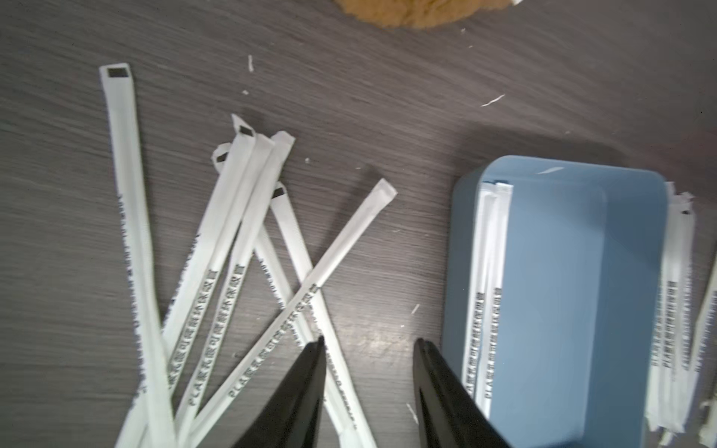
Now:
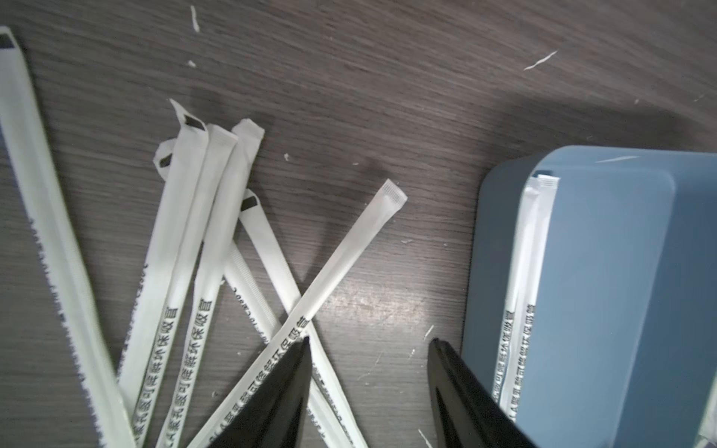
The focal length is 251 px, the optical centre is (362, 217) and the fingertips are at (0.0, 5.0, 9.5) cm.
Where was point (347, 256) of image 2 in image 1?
[349, 237]
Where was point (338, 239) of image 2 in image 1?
[342, 225]
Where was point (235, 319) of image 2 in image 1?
[258, 288]
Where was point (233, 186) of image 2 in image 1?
[269, 177]
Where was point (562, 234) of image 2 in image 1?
[519, 231]
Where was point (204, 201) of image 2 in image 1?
[246, 188]
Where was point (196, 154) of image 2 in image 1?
[245, 153]
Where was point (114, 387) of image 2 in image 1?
[159, 337]
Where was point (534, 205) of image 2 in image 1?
[494, 205]
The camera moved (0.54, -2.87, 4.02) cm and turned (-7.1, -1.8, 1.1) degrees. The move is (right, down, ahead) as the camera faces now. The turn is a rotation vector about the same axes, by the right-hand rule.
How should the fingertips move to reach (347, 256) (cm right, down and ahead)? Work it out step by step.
In image 1: (349, 237)
Lens distortion: small
Without the rotation = (349, 237) rotated by (7.1, 1.8, -1.1) degrees = (357, 206)
Parallax in y = 206 - 256 = -50 px
Pixels from centre = 206 - 217 = -11 px
Depth = (focal length × move down - pixels from centre × move ahead) / parallax = (251 × (-2.87) - (-11) × 4.02) / (-50) = (-720.37 - (-44.22)) / (-50) = -676.15 / (-50) = 13.5 cm
Right of the camera = (x - centre x) × depth / focal length = (347 - 362) × 13.5 / 251 = -0.8 cm
Down from the camera = (y - centre y) × depth / focal length = (256 - 217) × 13.5 / 251 = 2.1 cm
From the fingertips = (right, down, depth) - fingertips = (-0.8, 2.1, 13.5) - (0.0, 5.0, 9.5) = (-0.8, -2.9, 4.0) cm
If I closed now, would that point be between the fingertips? no
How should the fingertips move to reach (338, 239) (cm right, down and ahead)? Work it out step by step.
In image 1: (342, 225)
Lens distortion: small
Without the rotation = (342, 225) rotated by (7.1, 1.8, -1.1) degrees = (350, 194)
Parallax in y = 194 - 239 = -45 px
Pixels from centre = 194 - 217 = -23 px
Depth = (focal length × move down - pixels from centre × move ahead) / parallax = (251 × (-2.87) - (-23) × 4.02) / (-45) = (-720.37 - (-92.46)) / (-45) = -627.91 / (-45) = 14.0 cm
Right of the camera = (x - centre x) × depth / focal length = (338 - 362) × 14.0 / 251 = -1.3 cm
Down from the camera = (y - centre y) × depth / focal length = (239 - 217) × 14.0 / 251 = 1.2 cm
From the fingertips = (right, down, depth) - fingertips = (-1.3, 1.2, 14.0) - (0.0, 5.0, 9.5) = (-1.3, -3.8, 4.5) cm
If I closed now, would that point be between the fingertips? no
